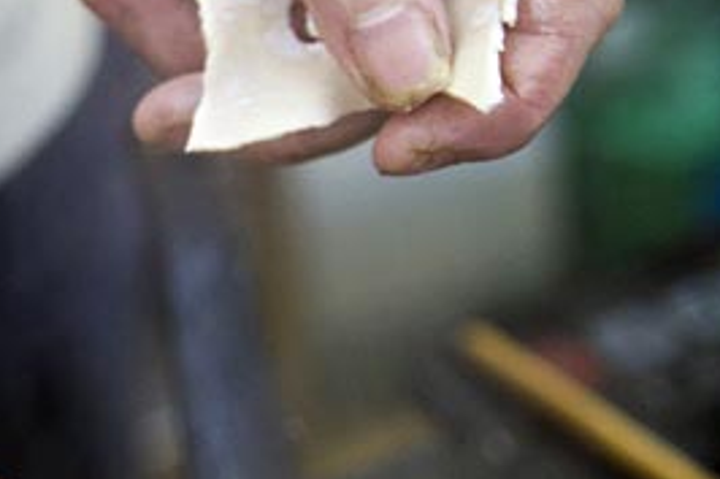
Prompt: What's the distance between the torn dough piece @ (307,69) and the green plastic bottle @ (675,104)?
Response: 0.470 metres

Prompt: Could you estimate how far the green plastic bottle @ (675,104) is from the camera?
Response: 0.931 metres

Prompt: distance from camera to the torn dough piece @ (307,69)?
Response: 0.485 metres

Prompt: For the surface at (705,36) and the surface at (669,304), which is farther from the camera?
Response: The surface at (705,36)

